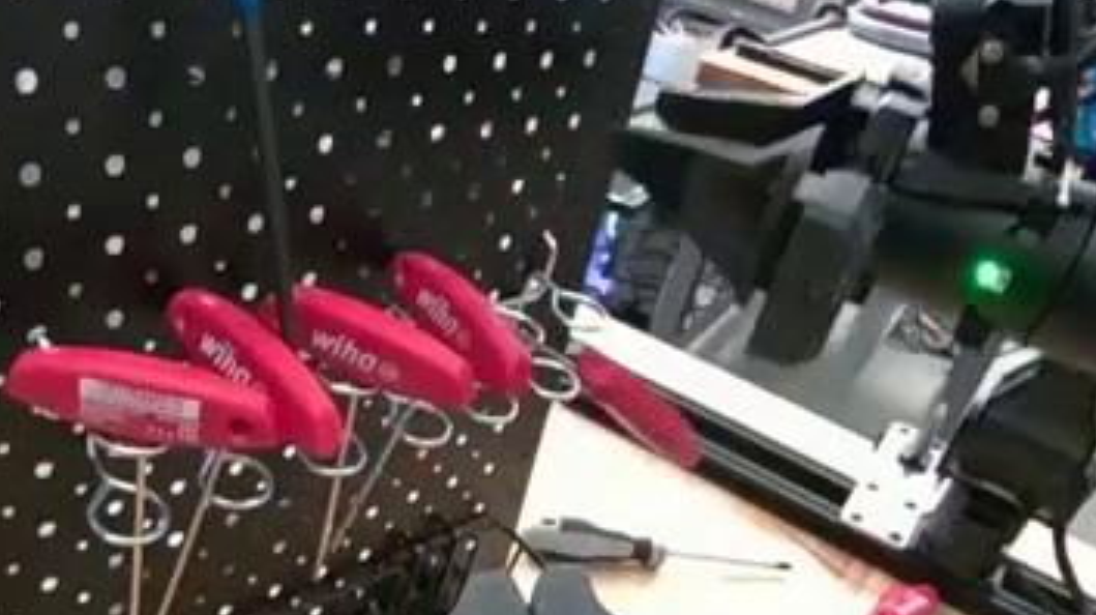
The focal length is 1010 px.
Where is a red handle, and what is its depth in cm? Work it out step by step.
Location: (228, 343)
Endpoints: (178, 296), (340, 441)
Size in the image = √((340 - 178)² + (441 - 296)²) = 217 px
True size ≈ 6.4 cm
Depth = focal length × true size / size in the image = 1010 × 6.4 / 217 = 29.8 cm
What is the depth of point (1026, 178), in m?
0.318
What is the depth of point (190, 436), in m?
0.266
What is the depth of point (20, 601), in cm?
33.7
